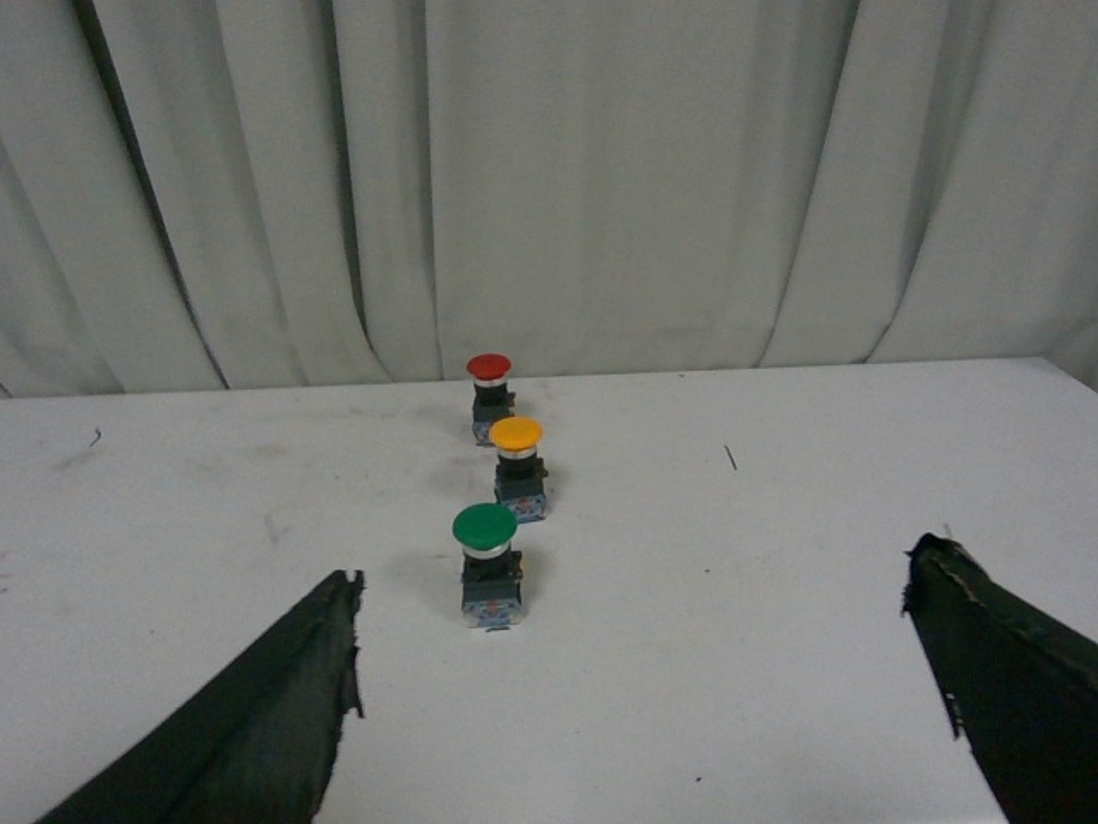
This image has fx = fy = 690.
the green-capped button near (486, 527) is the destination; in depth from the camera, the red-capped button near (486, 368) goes closer
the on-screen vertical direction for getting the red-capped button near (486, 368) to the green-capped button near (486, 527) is down
